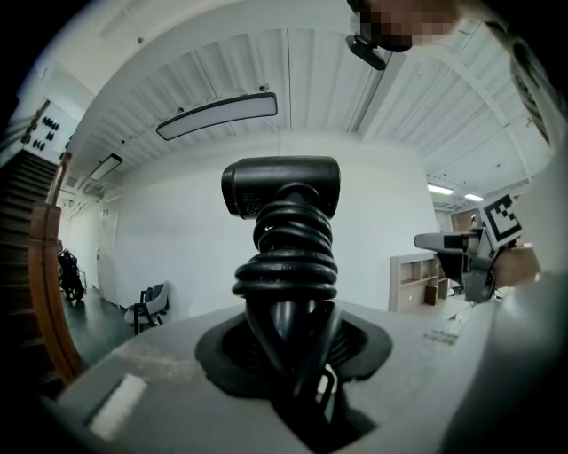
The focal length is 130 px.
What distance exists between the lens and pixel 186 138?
50.50 inches

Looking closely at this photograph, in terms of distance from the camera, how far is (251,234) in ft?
3.819

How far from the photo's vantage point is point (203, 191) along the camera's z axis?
1.234m

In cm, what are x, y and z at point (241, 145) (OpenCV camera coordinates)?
(-50.8, -92.5, 128.7)

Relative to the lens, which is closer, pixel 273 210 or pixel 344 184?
pixel 273 210

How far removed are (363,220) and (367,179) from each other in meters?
0.440

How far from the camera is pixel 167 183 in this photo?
1270mm

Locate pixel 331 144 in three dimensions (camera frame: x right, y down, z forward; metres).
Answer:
(0.466, -0.911, 1.257)

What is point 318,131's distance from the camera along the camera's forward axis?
1285mm

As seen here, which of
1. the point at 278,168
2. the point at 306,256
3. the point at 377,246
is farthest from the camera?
the point at 377,246

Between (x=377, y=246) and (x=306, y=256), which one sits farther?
(x=377, y=246)

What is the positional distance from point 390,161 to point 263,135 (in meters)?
1.487

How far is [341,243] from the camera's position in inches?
43.72

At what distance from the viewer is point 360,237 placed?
1110mm

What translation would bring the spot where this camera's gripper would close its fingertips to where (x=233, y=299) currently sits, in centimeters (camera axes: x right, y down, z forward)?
(-42.5, 48.5, 81.2)

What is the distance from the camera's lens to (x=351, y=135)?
127.4cm

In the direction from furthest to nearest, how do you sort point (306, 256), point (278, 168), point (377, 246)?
point (377, 246) > point (278, 168) > point (306, 256)

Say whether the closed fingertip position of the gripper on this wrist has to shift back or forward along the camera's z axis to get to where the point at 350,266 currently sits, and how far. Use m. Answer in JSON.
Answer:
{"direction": "forward", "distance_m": 0.971}

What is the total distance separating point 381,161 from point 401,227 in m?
0.749

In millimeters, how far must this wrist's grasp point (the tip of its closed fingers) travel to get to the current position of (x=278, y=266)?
43

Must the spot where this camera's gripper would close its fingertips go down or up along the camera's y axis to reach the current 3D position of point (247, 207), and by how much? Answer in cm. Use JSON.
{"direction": "up", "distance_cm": 7.5}

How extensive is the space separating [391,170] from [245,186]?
67.90 inches

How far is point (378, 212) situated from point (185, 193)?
2.021m

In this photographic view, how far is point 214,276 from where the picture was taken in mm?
1124

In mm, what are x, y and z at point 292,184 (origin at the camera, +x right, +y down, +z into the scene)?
(4, -40, 115)

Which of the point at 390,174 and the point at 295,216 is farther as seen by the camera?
the point at 390,174

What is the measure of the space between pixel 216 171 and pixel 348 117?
5.051 feet
